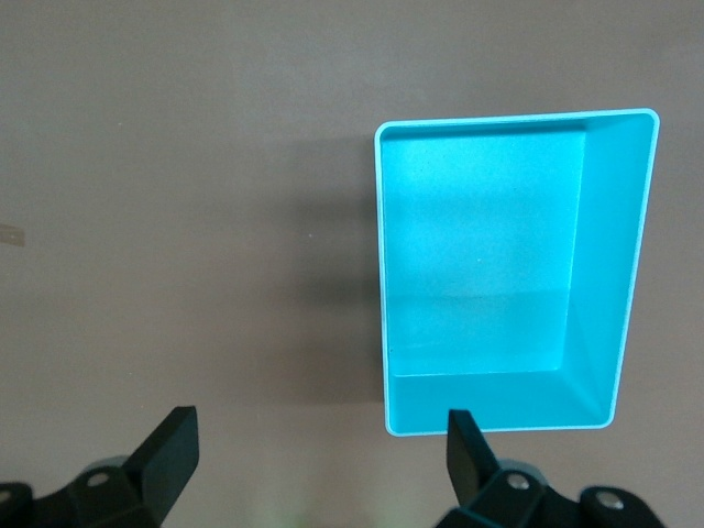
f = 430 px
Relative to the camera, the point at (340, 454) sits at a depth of 583 mm.
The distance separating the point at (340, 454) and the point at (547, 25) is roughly 567 mm.
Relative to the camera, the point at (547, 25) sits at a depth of 422 mm.
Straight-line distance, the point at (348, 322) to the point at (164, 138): 295 mm.
